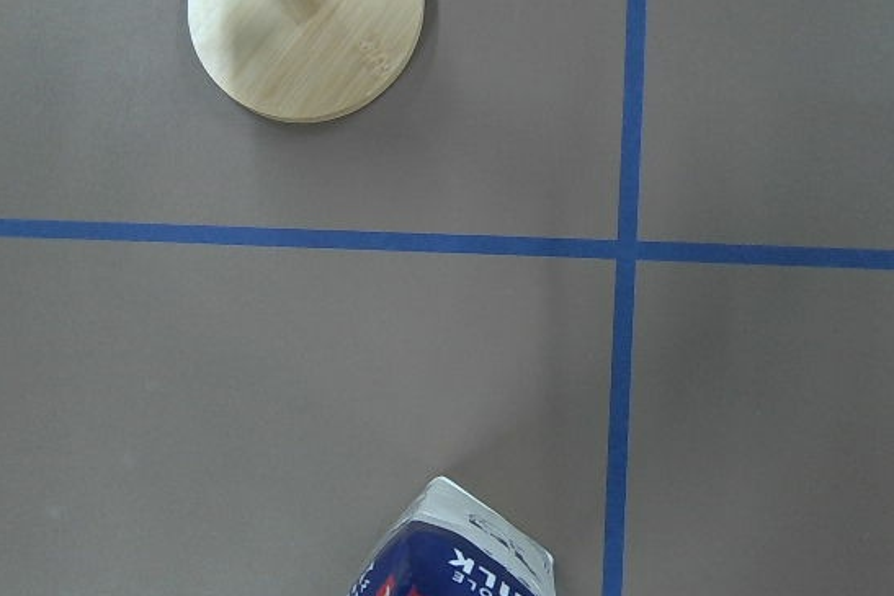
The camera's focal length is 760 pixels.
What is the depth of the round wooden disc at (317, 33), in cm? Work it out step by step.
Actual span ≈ 12.1 cm
Endpoints: (192, 33), (419, 33)
Span in pixels = 419 − 192 = 227 px
Distance from the camera = focal length × actual span ÷ span in pixels = 760 × 12.1 ÷ 227 = 40.5 cm
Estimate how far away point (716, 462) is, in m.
0.387
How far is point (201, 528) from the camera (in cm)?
40.7
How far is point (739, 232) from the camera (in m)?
0.390
